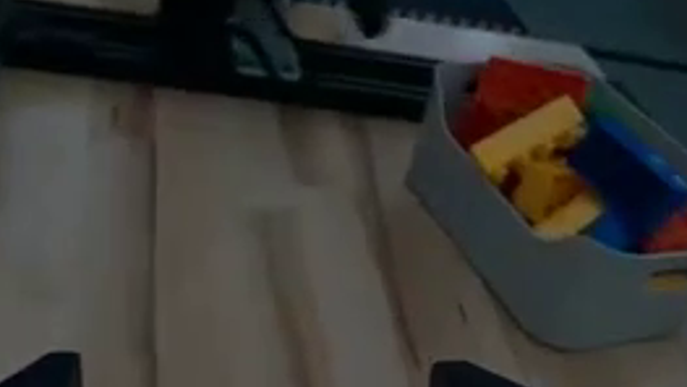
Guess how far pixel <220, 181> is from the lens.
22.0 inches from the camera.
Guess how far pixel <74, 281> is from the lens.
17.6 inches from the camera.
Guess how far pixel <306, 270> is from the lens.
20.2 inches from the camera.
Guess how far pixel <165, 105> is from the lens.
24.1 inches from the camera.
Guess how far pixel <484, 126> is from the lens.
22.9 inches from the camera.
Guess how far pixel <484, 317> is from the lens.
20.7 inches from the camera.
